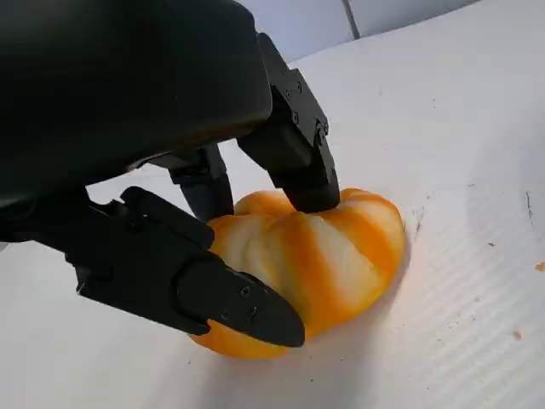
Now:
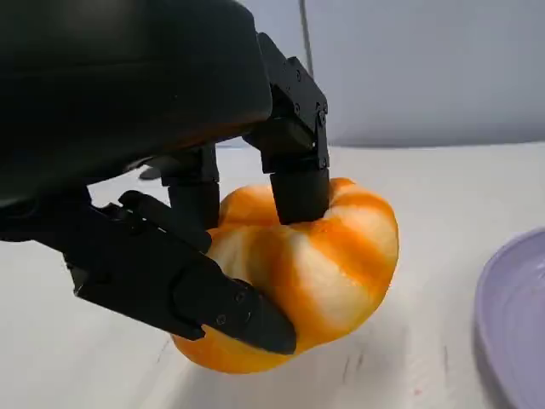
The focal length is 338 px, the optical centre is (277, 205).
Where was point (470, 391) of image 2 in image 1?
out of view
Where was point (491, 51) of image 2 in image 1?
out of view
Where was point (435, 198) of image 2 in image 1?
[521, 40]
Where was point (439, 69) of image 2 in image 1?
out of view
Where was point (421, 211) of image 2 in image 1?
[501, 61]
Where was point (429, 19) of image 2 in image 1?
out of view
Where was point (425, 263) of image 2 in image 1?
[511, 114]
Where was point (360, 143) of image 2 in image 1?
[415, 12]
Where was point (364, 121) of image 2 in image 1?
out of view
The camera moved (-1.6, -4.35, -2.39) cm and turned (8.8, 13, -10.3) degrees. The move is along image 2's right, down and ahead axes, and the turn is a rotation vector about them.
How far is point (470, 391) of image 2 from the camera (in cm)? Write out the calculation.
In image 1: out of view, so can't triangulate
Depth by eye ~ 16.8 cm
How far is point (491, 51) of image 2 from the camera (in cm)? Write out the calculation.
In image 1: out of view, so can't triangulate
Depth by eye ~ 32.2 cm
